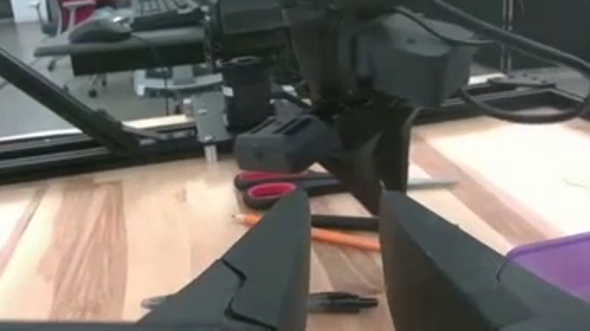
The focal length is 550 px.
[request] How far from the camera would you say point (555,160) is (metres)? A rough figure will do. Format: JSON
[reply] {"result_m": 0.52}
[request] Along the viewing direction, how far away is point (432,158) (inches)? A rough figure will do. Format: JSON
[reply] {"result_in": 22}
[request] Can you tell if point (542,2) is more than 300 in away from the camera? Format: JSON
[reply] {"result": false}
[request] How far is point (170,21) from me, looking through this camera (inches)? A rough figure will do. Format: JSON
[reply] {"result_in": 44}
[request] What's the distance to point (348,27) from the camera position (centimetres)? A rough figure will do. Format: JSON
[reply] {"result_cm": 32}
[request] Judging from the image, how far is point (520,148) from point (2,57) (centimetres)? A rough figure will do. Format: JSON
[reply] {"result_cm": 52}
